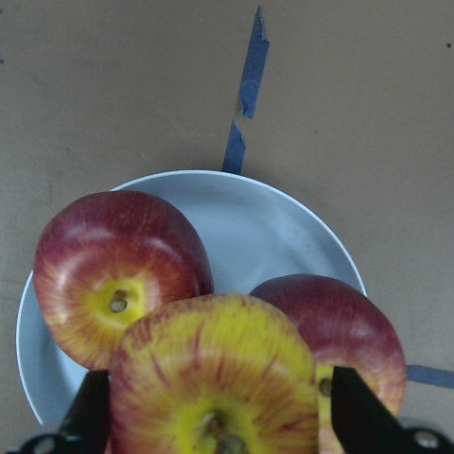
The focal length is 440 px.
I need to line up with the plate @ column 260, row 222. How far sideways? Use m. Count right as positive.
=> 0.026
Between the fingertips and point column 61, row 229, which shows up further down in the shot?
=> the fingertips
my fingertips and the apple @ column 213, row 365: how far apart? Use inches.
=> 1.8
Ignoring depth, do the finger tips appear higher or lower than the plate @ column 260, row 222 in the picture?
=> lower
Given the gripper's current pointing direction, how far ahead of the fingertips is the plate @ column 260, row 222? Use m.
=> 0.073
